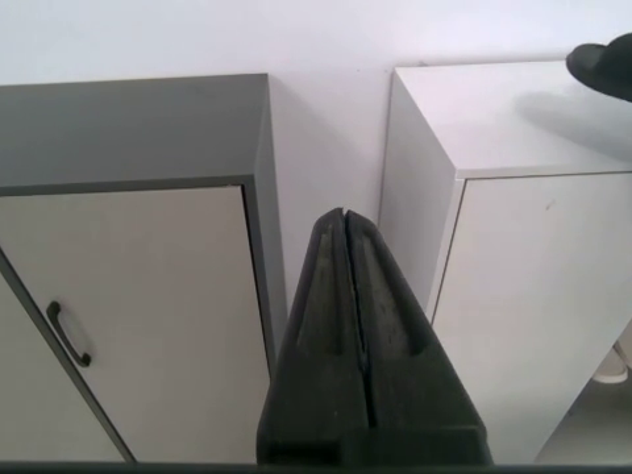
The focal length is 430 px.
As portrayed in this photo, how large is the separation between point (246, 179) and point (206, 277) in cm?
13.8

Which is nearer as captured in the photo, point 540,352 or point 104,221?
point 104,221

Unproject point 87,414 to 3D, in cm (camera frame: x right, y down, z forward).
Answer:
(-36.1, 27.9, 67.7)

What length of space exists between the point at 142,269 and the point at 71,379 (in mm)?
264

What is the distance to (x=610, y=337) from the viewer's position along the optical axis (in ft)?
2.033

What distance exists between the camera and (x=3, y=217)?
1.421 ft

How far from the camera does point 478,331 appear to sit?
1.942 feet

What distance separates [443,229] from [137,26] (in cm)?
50.1

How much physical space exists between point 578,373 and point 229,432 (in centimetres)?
57.0

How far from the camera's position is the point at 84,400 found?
64.9 cm

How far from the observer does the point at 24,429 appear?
704 millimetres

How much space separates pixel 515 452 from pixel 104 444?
2.534ft

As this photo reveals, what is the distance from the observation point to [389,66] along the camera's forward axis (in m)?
0.670

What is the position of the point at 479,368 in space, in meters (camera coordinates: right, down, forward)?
(0.243, 0.195, 0.652)

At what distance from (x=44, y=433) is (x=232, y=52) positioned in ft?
2.263

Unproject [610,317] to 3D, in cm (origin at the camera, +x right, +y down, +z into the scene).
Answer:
(39.5, 10.9, 59.1)

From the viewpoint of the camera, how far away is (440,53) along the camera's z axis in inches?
26.08

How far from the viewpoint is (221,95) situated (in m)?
0.587

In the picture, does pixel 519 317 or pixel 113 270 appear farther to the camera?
pixel 519 317

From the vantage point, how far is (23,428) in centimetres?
70.1
